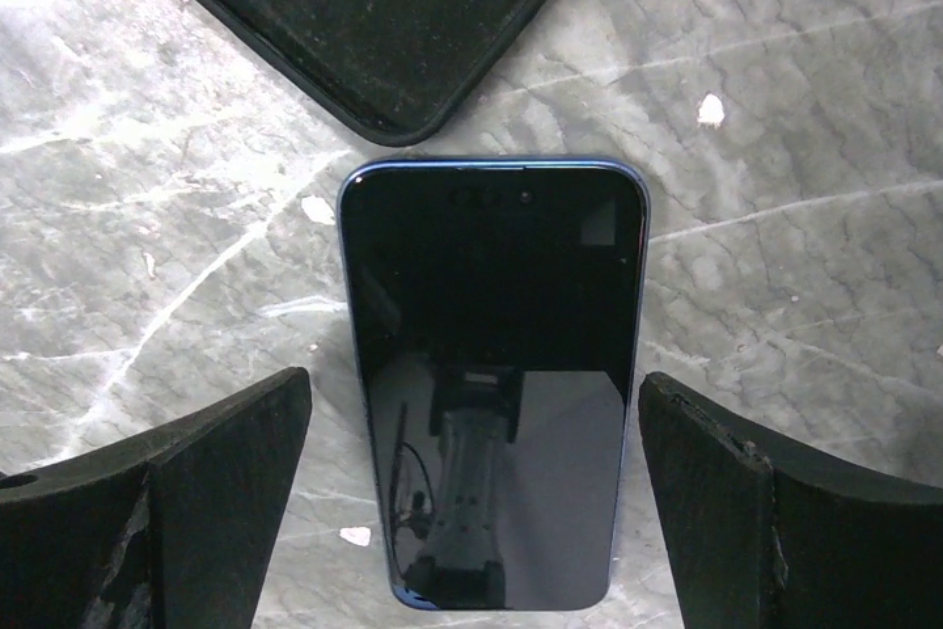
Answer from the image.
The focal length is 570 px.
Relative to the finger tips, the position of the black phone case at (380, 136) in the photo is higher.
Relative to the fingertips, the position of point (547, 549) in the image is lower.
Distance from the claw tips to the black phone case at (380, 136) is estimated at 6.5 cm.
